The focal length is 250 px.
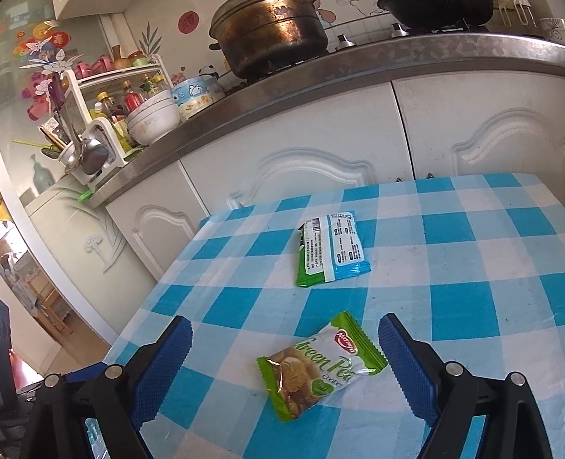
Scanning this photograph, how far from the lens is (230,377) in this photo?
0.182 metres

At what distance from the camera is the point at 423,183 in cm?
32.4

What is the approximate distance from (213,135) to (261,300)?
30.9cm

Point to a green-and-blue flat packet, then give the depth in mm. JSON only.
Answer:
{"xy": [333, 247], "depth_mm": 259}

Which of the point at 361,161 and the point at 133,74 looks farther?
the point at 133,74

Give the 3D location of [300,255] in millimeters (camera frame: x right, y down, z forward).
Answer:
(19, 28, 274)

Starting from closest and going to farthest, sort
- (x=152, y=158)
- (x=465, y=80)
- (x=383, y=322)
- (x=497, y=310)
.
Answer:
(x=383, y=322) < (x=497, y=310) < (x=465, y=80) < (x=152, y=158)

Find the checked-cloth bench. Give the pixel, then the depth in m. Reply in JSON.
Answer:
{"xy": [491, 265], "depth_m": 0.169}

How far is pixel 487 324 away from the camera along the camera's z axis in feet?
0.428

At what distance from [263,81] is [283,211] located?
0.683ft

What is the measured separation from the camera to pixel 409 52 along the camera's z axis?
0.233m

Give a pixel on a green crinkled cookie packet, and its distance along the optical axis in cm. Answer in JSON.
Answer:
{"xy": [321, 368], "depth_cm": 14.3}

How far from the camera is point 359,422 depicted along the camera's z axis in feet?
0.388

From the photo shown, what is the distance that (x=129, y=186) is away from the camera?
56.5 centimetres

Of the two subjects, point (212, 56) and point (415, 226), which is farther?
point (212, 56)

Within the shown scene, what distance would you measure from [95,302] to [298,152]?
78.1 centimetres

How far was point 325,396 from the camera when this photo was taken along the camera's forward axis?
143 mm

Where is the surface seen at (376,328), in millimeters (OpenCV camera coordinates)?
(73, 76, 176)

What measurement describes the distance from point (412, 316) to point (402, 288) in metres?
0.031

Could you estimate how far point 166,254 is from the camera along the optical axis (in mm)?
682
